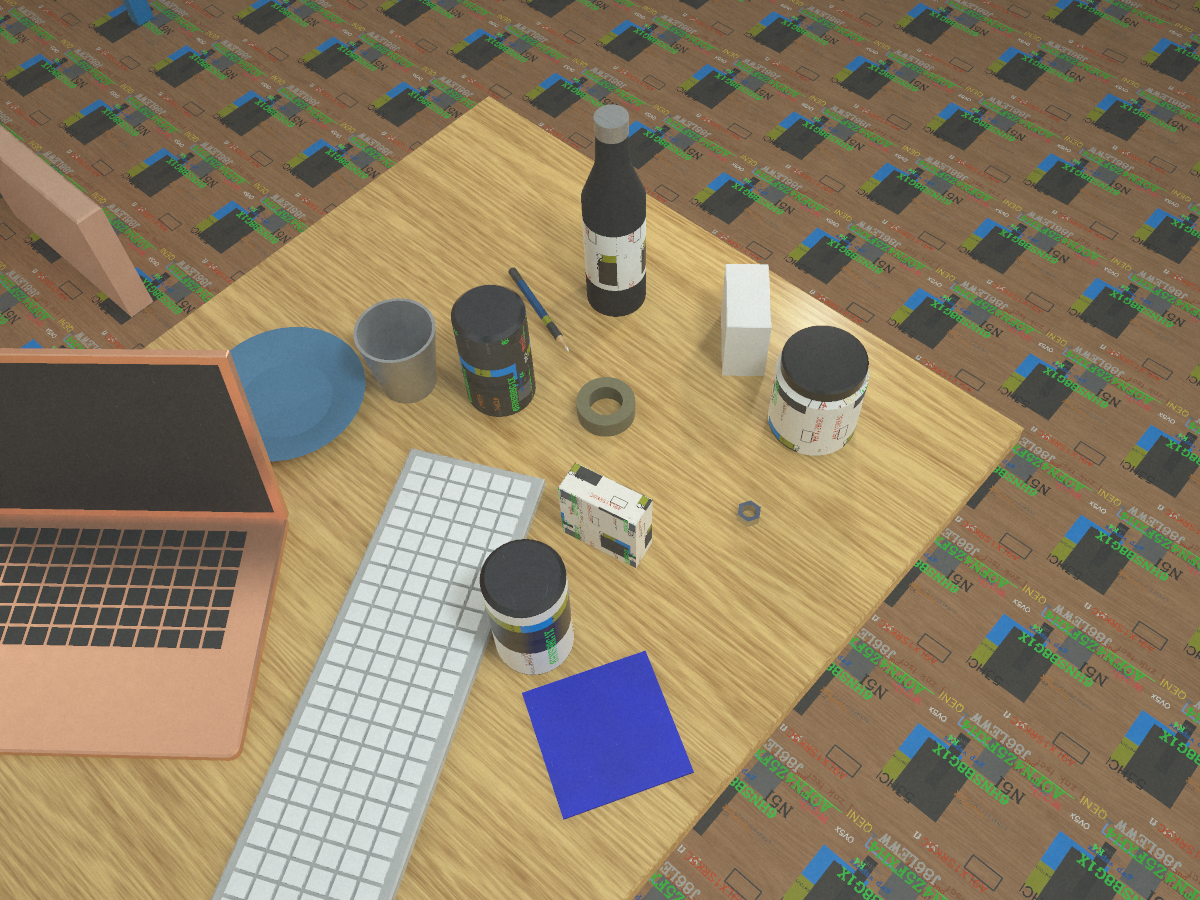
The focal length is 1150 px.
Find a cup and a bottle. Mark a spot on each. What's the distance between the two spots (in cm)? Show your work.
Cup: pixel (396, 340), depth ≈ 110.7 cm
Bottle: pixel (614, 220), depth ≈ 103.9 cm
Gap across the image ≈ 23.3 cm
Depth gap = 110.7 − 103.9 = 6.8 cm
Straight-line distance = √(gap across the image² + depth gap²) = √(23.3² + 6.8²) = 24.3 cm
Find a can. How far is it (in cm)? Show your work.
Location: (494, 349)
Opposite edges: (459, 355), (530, 345)
Apparent size = √((530 − 459)² + (355 − 345)²) = 72 px
Actual size ≈ 6.4 cm
Depth = focal length × actual size ÷ apparent size = 1150 × 6.4 ÷ 72 = 102.2 cm
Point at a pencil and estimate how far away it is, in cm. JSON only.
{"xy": [537, 307], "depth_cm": 115.4}
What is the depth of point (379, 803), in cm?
88.6
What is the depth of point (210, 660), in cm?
95.6
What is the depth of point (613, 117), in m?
0.98
